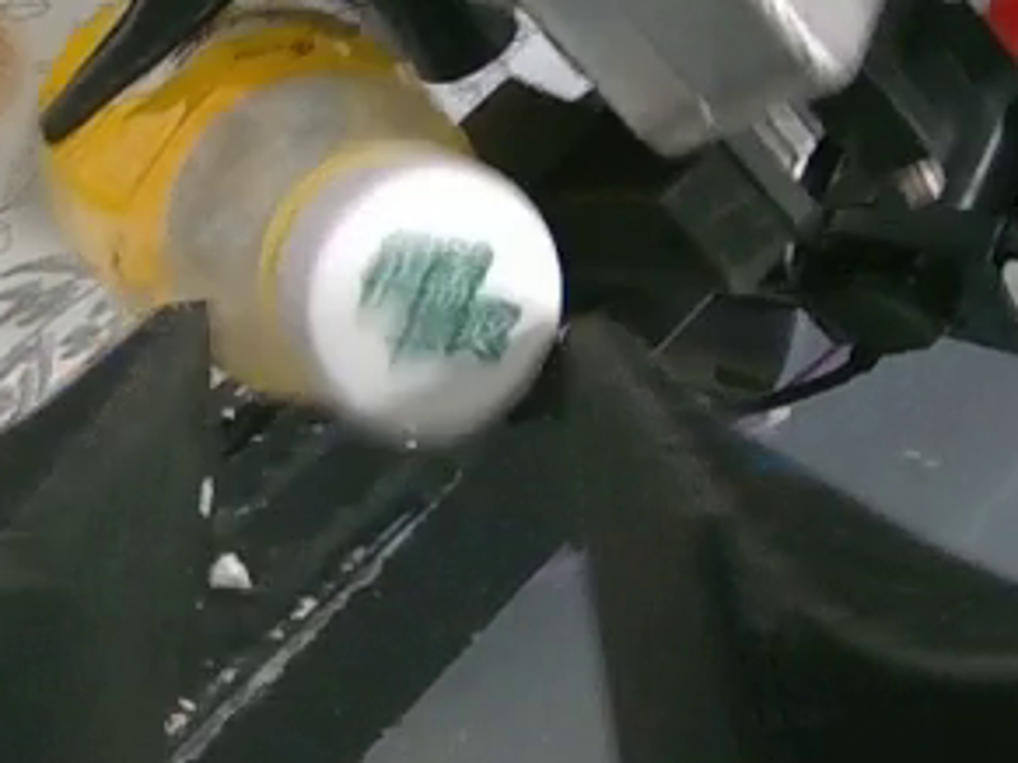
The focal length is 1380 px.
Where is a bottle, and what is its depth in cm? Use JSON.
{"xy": [278, 183], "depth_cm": 16.5}
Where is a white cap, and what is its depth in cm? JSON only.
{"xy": [418, 271], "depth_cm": 14.9}
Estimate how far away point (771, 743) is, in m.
0.07
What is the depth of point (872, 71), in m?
0.14
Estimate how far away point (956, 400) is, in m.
0.67
